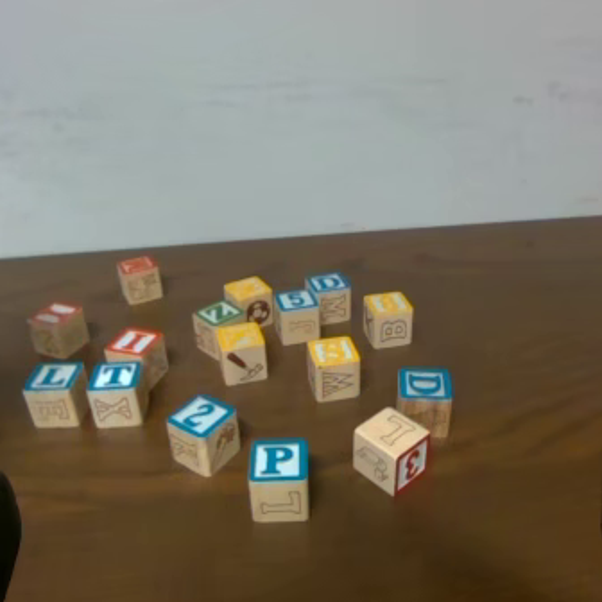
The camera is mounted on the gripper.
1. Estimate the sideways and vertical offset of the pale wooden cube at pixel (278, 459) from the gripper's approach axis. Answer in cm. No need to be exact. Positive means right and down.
[-2, 12]
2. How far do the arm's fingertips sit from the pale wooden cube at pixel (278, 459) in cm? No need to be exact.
21
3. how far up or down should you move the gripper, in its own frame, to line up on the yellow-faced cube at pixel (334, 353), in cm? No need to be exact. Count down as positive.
11
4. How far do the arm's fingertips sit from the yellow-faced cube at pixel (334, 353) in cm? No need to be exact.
29
